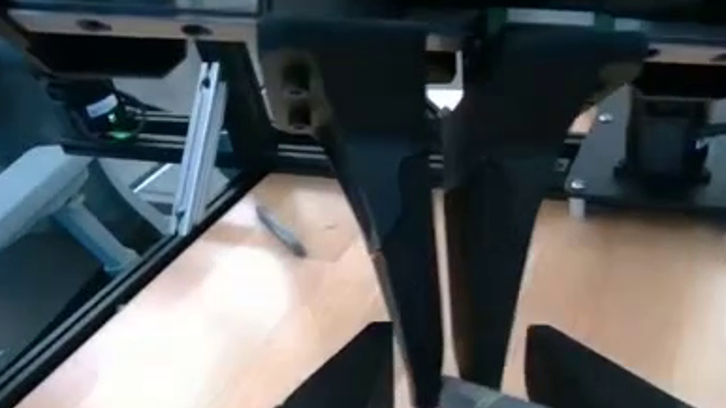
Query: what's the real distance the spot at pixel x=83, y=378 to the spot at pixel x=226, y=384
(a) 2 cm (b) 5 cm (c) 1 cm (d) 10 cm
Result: (d) 10 cm
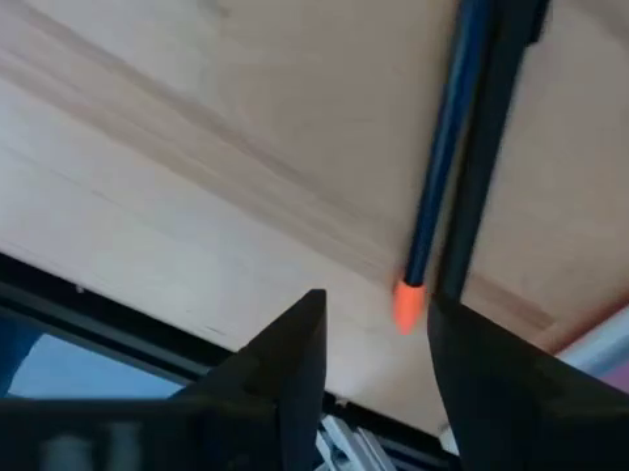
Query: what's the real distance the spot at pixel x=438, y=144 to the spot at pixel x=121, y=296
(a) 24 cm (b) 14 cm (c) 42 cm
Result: (b) 14 cm
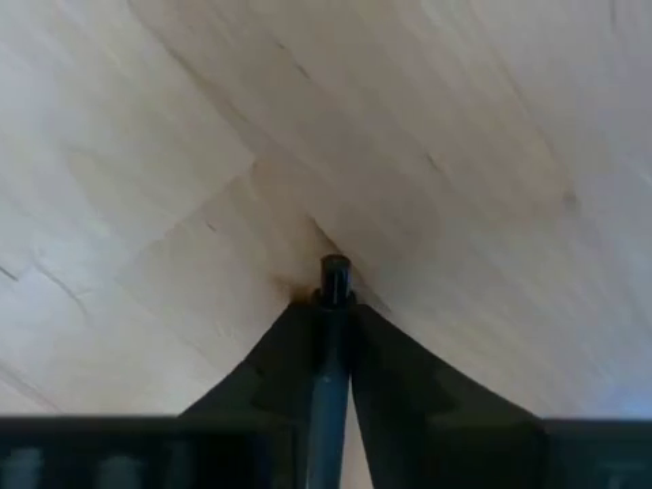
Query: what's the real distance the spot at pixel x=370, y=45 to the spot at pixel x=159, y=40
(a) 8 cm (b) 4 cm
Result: (b) 4 cm
